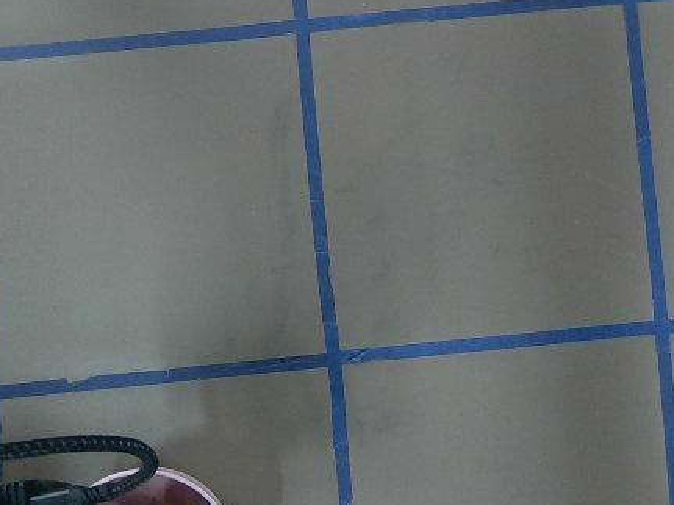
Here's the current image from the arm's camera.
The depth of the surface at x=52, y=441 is 50 cm.
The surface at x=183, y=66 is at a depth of 52 cm.
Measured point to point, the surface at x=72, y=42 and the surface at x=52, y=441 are 28 cm apart.
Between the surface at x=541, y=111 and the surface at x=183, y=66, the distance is 26 cm.
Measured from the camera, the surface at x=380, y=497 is 51 cm away.
